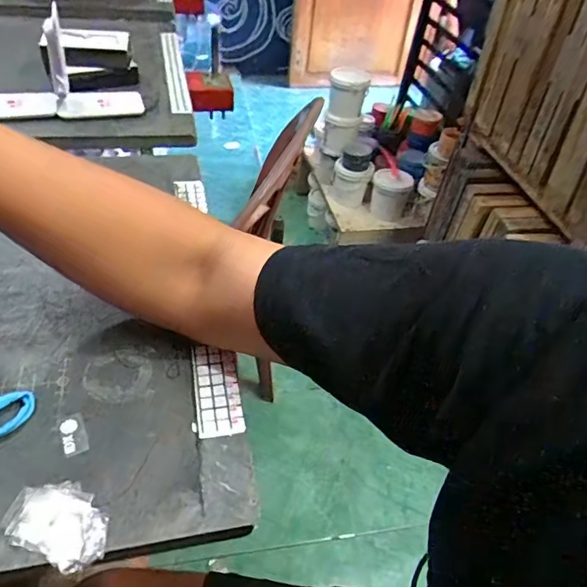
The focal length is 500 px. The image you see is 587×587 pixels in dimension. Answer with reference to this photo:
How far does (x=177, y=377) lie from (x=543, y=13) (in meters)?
1.053

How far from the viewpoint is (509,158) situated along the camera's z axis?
1.143 meters

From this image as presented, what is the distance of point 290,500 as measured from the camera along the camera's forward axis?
1145 millimetres

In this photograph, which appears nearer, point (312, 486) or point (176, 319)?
point (176, 319)

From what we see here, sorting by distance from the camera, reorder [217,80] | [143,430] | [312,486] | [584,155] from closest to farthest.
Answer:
[143,430], [217,80], [584,155], [312,486]

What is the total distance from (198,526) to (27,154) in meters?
0.257

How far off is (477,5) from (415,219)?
1.278 metres

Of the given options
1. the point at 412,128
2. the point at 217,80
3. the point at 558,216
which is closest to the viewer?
the point at 217,80

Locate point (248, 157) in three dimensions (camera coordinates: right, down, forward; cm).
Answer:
(-19.2, -58.6, 213.4)

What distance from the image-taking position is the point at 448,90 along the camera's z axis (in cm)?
190.8

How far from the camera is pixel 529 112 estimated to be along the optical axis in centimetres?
105.3

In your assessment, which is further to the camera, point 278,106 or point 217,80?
point 278,106

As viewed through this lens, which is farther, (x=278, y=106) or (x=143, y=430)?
(x=278, y=106)

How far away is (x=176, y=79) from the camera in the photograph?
2.418 feet

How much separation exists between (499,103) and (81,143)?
0.963 metres

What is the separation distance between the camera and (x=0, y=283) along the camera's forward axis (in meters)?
0.421

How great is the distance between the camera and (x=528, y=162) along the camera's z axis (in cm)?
109.8

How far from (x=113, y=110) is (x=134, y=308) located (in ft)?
1.358

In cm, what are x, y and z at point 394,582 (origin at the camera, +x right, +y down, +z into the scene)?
(21.2, 61.1, 104.2)

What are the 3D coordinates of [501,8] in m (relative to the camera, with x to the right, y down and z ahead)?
(0.461, -0.633, 1.110)

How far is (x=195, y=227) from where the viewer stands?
1.154ft

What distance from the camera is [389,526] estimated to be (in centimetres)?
112.5

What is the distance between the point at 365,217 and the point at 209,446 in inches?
52.36
